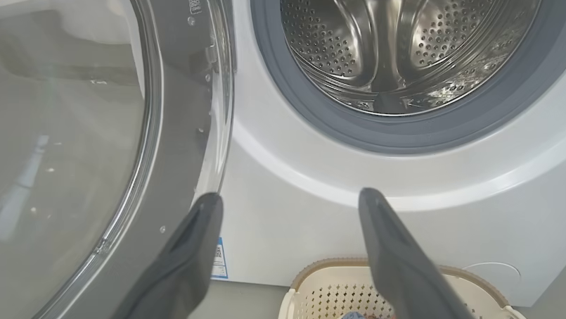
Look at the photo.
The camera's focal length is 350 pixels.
### Could you estimate how far the surface at (x=223, y=296) is from the camera, in inches?
22.7 in

### How far away does the surface at (x=296, y=107) sit from the point where this was shot, in inches?
14.8 in

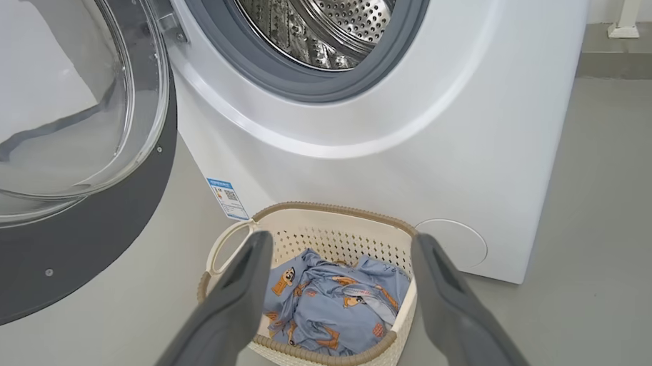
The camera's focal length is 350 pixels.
### Could you estimate how far the surface at (x=404, y=290) is from the camera, in inches?
18.9 in

### How far away does the surface at (x=250, y=186) sit from the point where this was shot, in inches?
24.6 in

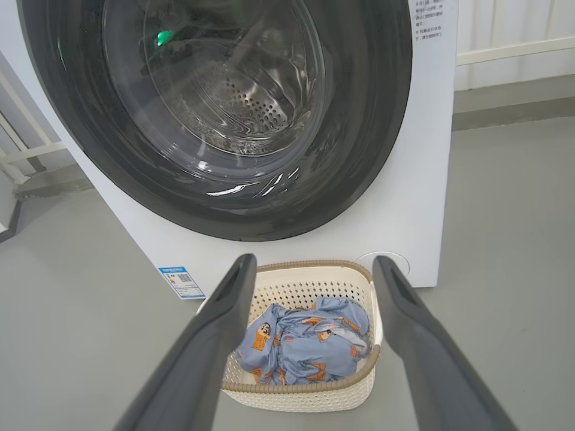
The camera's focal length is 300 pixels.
### Could you estimate how far the surface at (x=145, y=349) is from the camera, in inches?
24.5 in

### How far away does the surface at (x=466, y=271) sit from the point where this was shot, in inches?
22.4 in

